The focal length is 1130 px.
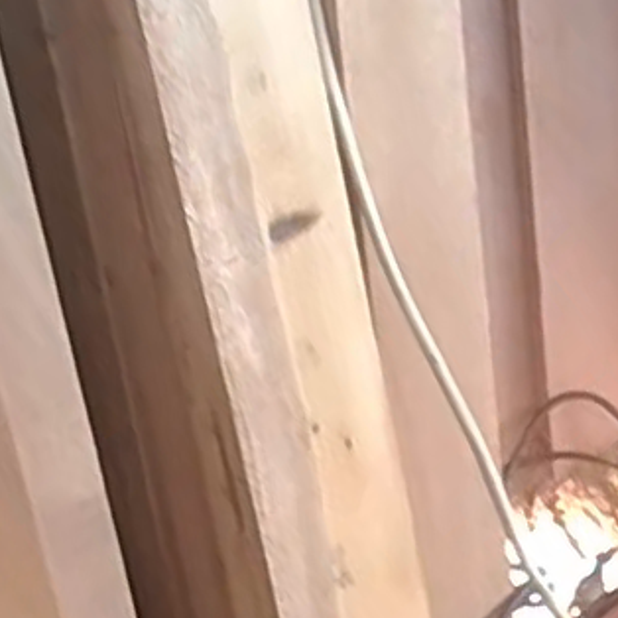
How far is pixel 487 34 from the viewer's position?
1026 mm

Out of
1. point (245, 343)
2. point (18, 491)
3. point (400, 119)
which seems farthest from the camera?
point (400, 119)

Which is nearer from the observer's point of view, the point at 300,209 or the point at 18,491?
the point at 18,491

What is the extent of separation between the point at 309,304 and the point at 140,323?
0.13 metres

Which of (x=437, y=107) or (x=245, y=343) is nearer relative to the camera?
(x=245, y=343)

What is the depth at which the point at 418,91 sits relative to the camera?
2.348ft

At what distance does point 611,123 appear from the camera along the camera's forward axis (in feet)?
3.56

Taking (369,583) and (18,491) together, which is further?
(369,583)

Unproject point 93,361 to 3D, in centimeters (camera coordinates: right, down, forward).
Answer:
(-15.3, 3.7, 82.5)

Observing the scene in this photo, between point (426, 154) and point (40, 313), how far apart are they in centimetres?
29.1

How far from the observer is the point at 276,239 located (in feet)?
2.13

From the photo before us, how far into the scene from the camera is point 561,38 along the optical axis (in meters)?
1.06

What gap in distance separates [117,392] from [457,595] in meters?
0.28

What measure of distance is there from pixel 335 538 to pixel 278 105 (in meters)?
0.26

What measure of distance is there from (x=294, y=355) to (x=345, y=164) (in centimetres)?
12.1

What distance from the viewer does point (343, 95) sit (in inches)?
27.08

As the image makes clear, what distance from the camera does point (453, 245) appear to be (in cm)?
75.1

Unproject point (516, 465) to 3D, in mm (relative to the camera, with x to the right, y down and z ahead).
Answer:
(197, 149, 1064)

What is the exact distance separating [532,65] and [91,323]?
1.624 ft

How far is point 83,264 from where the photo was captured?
795 mm

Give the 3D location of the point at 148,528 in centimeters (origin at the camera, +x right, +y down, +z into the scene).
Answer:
(-11.7, 16.1, 84.2)

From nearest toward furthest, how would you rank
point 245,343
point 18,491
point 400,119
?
point 18,491 → point 245,343 → point 400,119

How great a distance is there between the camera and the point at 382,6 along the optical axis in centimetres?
68.5
